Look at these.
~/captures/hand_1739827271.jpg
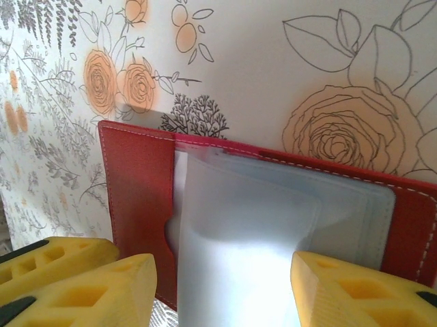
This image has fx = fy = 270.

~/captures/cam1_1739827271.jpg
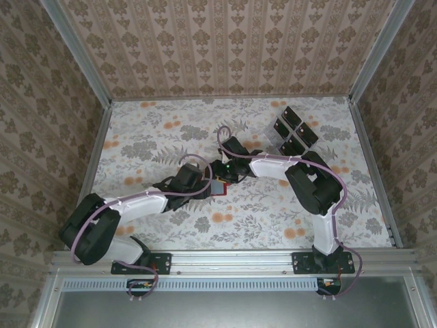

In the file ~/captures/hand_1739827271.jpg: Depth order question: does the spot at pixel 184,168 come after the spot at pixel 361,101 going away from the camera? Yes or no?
Yes
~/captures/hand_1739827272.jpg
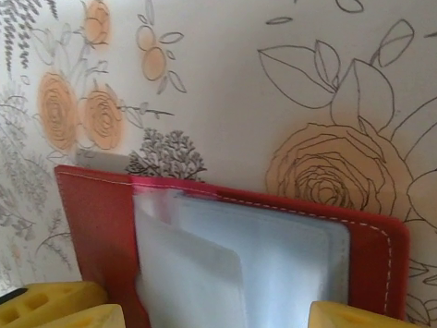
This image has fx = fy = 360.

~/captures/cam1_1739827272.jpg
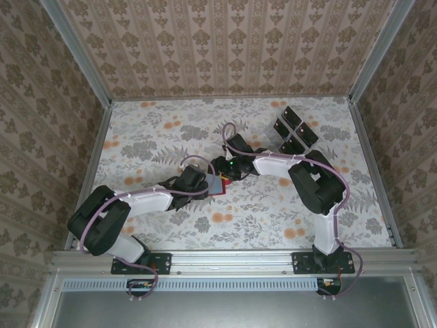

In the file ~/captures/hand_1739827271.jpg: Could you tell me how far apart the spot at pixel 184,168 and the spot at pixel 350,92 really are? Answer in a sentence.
A straight line from the spot at pixel 184,168 to the spot at pixel 350,92 would be 73 millimeters long.
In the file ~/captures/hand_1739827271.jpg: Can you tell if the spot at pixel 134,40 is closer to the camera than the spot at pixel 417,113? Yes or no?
No
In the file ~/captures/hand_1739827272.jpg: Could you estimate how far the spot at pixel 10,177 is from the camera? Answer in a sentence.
The range from the camera to the spot at pixel 10,177 is 243 millimeters.
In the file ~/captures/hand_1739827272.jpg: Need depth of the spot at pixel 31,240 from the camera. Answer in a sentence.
The camera depth at the spot at pixel 31,240 is 240 millimeters.
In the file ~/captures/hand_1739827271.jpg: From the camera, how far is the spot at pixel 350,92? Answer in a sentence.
The spot at pixel 350,92 has a depth from the camera of 79 millimeters.
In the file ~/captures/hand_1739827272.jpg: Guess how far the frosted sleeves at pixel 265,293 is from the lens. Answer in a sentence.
The camera depth at the frosted sleeves at pixel 265,293 is 109 millimeters.
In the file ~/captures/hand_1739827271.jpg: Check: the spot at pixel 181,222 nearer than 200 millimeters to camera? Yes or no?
Yes
